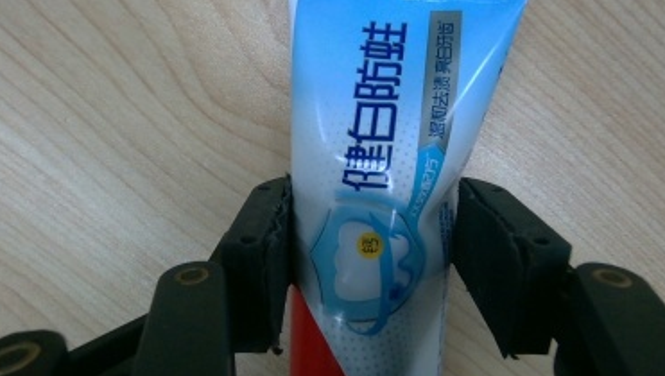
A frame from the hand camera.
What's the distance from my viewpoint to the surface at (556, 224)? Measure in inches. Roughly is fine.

About 4 in from the camera.

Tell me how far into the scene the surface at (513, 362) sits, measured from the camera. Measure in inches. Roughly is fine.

That's 5 in.

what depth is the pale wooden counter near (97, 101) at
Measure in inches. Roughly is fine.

Approximately 4 in.

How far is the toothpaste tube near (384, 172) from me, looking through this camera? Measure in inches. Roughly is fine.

Estimated at 3 in.

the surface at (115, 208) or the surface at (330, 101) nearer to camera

That would be the surface at (330, 101).

